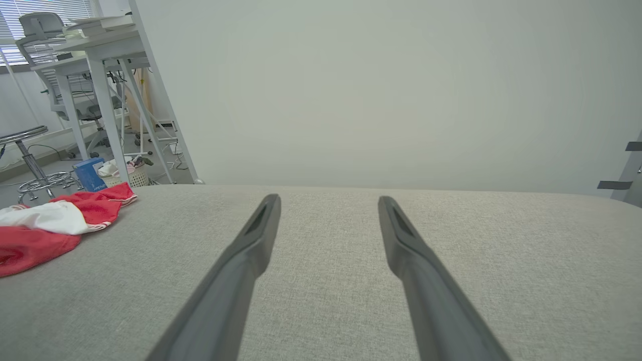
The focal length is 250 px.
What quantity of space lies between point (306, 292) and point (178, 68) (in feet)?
2.427

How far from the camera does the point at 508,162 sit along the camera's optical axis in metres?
0.554

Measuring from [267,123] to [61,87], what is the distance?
1.616 m

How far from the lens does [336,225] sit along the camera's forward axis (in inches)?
13.85

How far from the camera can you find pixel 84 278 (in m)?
0.313

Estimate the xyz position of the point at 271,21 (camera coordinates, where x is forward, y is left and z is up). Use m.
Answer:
(0.566, 0.114, 0.368)

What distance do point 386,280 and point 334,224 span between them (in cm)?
11.5

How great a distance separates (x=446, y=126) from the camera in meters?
0.559

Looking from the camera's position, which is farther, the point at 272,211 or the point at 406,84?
the point at 406,84

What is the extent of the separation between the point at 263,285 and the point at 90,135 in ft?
10.839

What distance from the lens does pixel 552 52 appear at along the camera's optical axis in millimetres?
442

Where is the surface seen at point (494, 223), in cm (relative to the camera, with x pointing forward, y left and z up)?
(32.8, -23.5, -6.0)

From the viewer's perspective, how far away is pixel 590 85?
1.463 feet

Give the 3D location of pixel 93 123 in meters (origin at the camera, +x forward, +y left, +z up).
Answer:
(2.506, 2.391, 0.598)

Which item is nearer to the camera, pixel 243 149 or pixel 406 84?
pixel 406 84

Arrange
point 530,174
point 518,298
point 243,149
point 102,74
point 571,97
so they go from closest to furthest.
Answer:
point 518,298 < point 571,97 < point 530,174 < point 243,149 < point 102,74

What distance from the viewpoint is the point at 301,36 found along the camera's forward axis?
56.2 centimetres

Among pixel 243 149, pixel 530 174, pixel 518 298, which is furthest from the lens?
pixel 243 149

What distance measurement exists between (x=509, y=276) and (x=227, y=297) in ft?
0.965

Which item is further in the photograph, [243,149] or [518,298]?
[243,149]

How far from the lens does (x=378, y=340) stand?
0.679 ft

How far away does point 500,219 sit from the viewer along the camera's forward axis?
336mm

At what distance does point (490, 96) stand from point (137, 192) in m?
0.815
